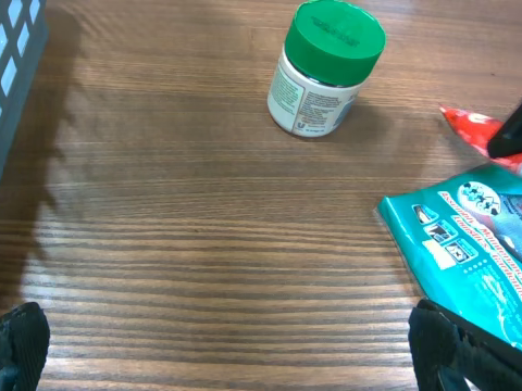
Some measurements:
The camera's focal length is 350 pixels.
required lateral move for the packet @ x=484, y=228: right
axial distance tip to the packet @ x=484, y=228: 14.7 cm
